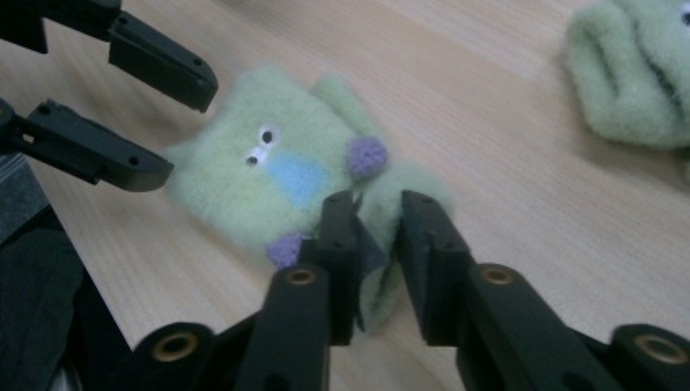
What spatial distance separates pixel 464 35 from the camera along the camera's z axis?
164 mm

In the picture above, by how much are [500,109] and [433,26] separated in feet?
0.18

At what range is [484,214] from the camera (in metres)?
0.13

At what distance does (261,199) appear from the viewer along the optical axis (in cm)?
10.9

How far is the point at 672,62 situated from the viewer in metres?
0.11

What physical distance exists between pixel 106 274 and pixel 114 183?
0.06 metres

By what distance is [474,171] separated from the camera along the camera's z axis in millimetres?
137

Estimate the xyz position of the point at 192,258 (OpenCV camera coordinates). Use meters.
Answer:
(-0.063, 0.026, 0.147)

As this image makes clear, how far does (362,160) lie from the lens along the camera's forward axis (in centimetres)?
10.2

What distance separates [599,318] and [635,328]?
0.212 feet

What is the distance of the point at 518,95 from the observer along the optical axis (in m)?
0.15

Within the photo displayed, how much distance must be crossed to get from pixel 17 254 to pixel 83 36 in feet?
0.57

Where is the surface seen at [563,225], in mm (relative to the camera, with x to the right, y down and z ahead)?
(77, 10, 123)

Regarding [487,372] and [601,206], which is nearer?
[487,372]

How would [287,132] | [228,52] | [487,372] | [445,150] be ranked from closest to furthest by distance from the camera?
[487,372] → [287,132] → [445,150] → [228,52]

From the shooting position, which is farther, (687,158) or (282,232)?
(687,158)

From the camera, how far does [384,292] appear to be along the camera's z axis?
0.10 m
